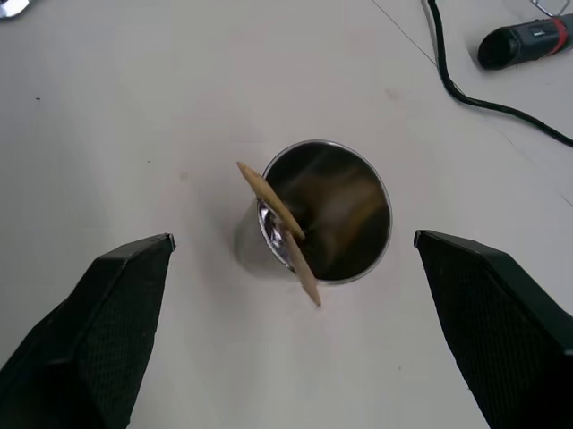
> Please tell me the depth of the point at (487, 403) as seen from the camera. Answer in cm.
6.9 cm
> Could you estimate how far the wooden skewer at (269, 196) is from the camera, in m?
0.137 m
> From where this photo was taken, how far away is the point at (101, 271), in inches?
2.7 in
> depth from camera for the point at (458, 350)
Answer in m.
0.079 m
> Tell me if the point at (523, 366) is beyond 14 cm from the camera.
no
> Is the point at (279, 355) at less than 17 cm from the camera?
no
